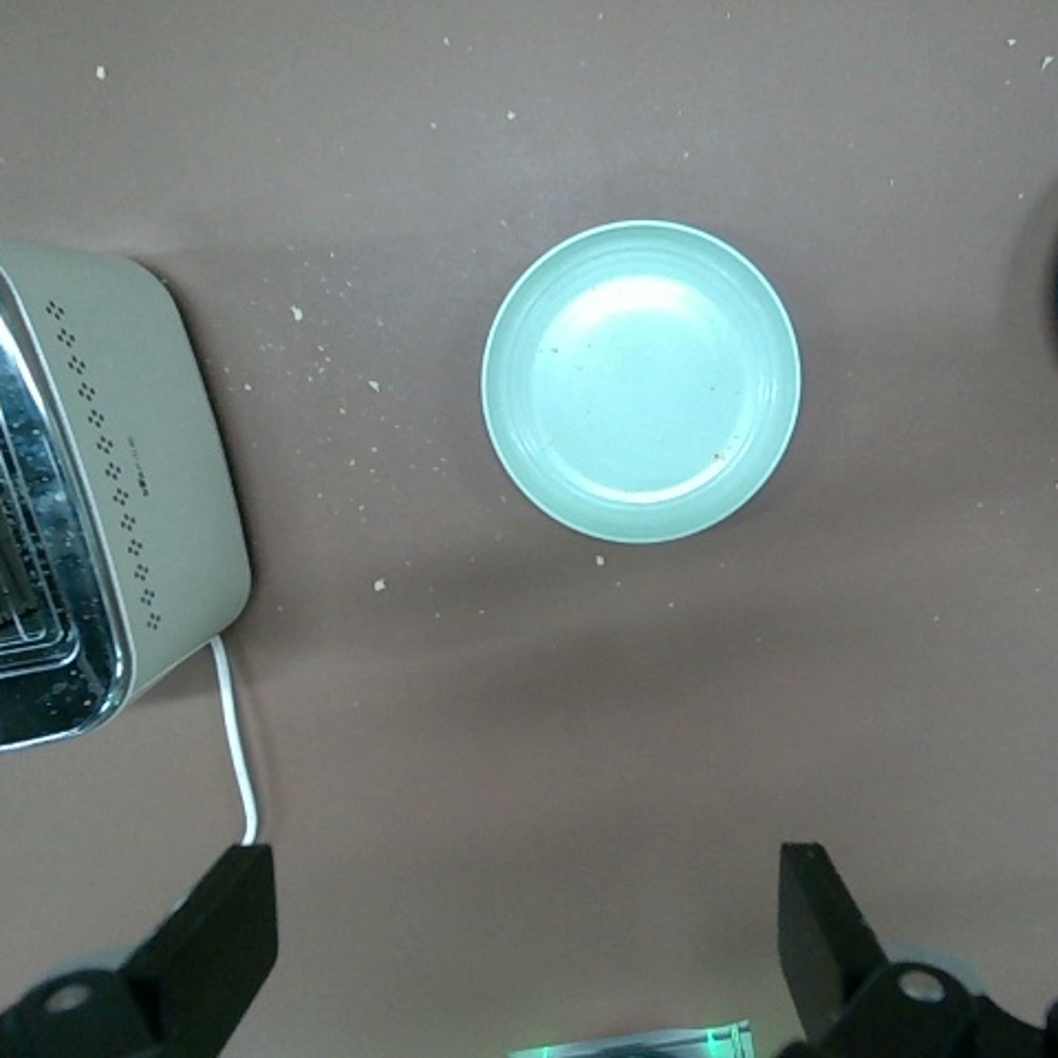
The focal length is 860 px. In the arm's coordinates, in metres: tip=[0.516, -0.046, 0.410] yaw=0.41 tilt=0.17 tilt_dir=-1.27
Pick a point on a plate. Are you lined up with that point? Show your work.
Plate: pixel (638, 386)
Going straight down, the gripper lands at: (579, 474)
Error right in the picture ≈ 0.039 m
Error up in the picture ≈ 0.056 m
Picture right, in the arm's axes = (cos(yaw), sin(yaw)) = (cos(0.41), sin(0.41)) = (0.917, 0.399)
Picture up, in the arm's axes = (-sin(yaw), cos(yaw)) = (-0.399, 0.917)
Move = error right * picture right + error up * picture up = 0.039 * (0.917, 0.399) + 0.056 * (-0.399, 0.917) = (0.013, 0.067) m
New position = tip + move = (0.516, -0.046) + (0.013, 0.067) = (0.529, 0.021) m
Length of the move = sqrt(0.013^2 + 0.067^2) = 0.068 m
Lined up (within 0.02 m)? 0.068 >= 0.02, so no
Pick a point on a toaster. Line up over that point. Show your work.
Toaster: pixel (60, 556)
Going straight down, the gripper lands at: (579, 474)
Error right in the picture ≈ -0.236 m
Error up in the picture ≈ -0.002 m
Picture right, in the arm's axes = (cos(yaw), sin(yaw)) = (cos(0.41), sin(0.41)) = (0.917, 0.399)
Picture up, in the arm's axes = (-sin(yaw), cos(yaw)) = (-0.399, 0.917)
Move = error right * picture right + error up * picture up = -0.236 * (0.917, 0.399) + (-0.002) * (-0.399, 0.917) = (-0.216, -0.096) m
New position = tip + move = (0.516, -0.046) + (-0.216, -0.096) = (0.300, -0.142) m
Length of the move = sqrt((-0.216)^2 + (-0.096)^2) = 0.236 m
Lined up already (within 0.02 m)? 0.236 >= 0.02, so no
